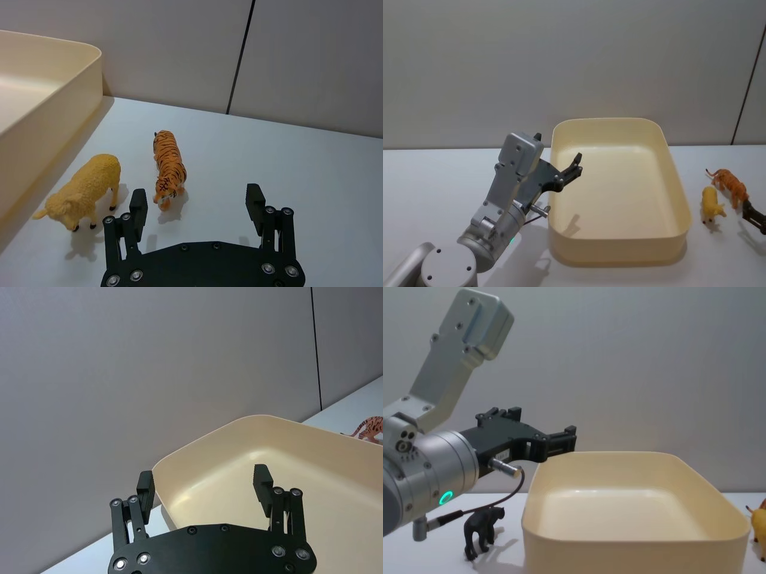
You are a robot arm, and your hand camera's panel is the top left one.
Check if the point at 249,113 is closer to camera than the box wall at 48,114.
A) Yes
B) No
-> B
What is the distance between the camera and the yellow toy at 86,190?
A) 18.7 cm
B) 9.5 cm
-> A
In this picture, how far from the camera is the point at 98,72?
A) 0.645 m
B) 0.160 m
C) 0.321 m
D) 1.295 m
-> C
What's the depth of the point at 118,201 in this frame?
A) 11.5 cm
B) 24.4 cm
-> B
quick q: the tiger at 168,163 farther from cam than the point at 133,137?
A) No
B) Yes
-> A
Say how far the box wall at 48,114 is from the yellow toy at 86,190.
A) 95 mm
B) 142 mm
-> A
